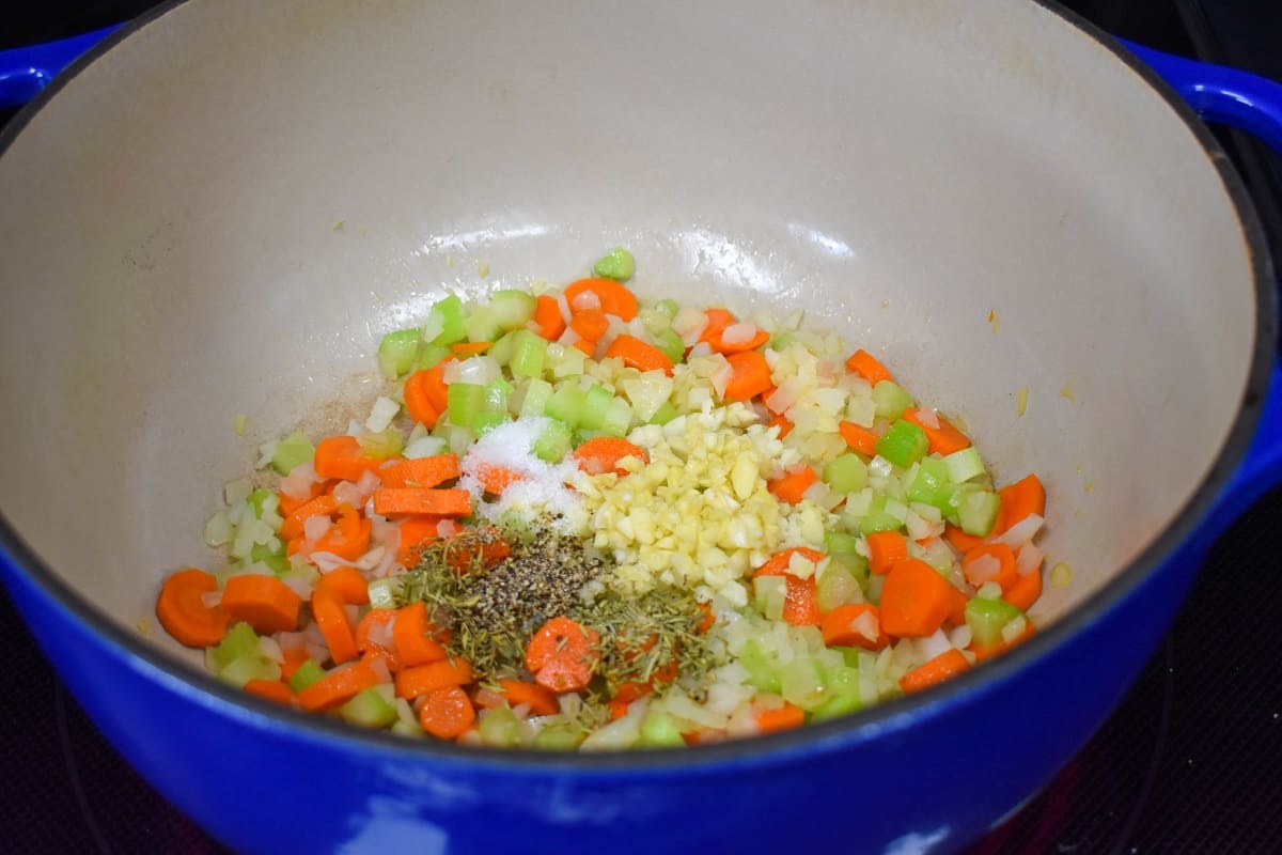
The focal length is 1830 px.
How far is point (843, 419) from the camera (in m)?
0.443
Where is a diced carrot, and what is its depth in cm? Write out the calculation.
Pixel: (422, 501)
Edges: (374, 500), (470, 502)
Size in pixels = √((470 − 374)² + (502 − 500)²) = 96 px
Real size ≈ 2.2 cm
Depth = focal length × real size ÷ size in pixels = 1830 × 2.2 ÷ 96 = 41.9 cm
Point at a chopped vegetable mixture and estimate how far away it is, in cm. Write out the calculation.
Pixel: (611, 531)
Edges: (169, 576), (1041, 512)
Size in pixels = √((1041 − 169)² + (576 − 512)²) = 874 px
Real size ≈ 19.6 cm
Depth = focal length × real size ÷ size in pixels = 1830 × 19.6 ÷ 874 = 41.0 cm
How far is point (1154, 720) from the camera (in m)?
0.390
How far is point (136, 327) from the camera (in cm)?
42.0
